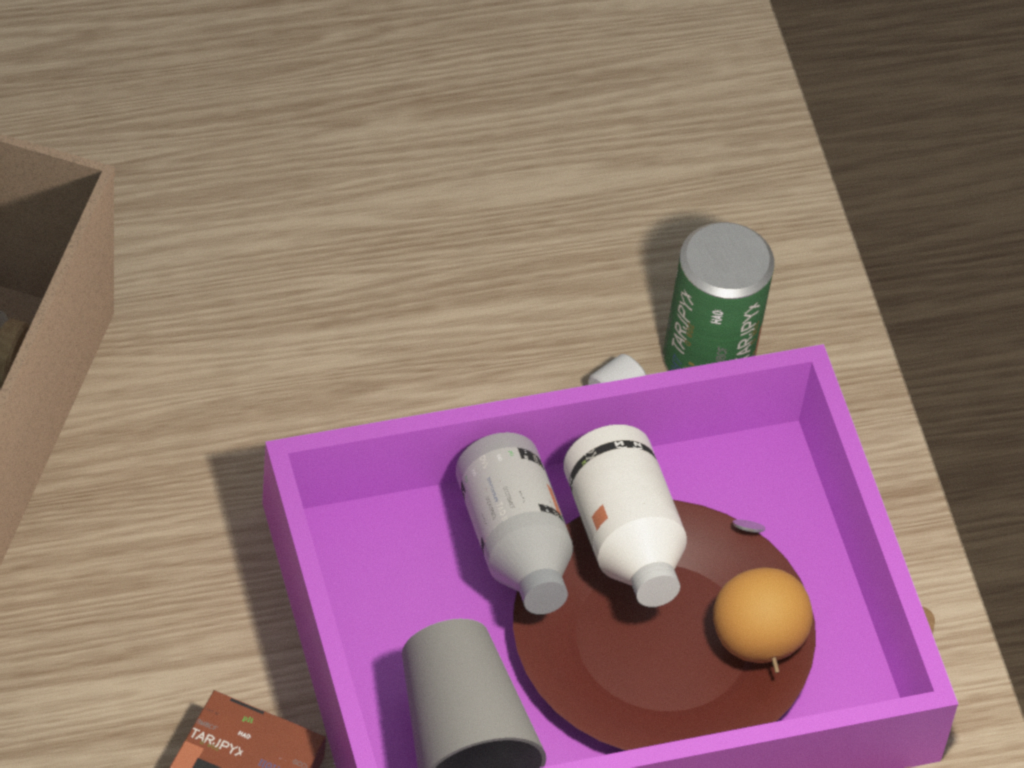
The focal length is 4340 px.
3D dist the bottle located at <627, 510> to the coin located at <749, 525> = 0.11 metres
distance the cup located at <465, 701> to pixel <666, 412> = 0.30 metres
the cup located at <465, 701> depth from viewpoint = 2.83 metres
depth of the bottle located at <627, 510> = 2.92 metres
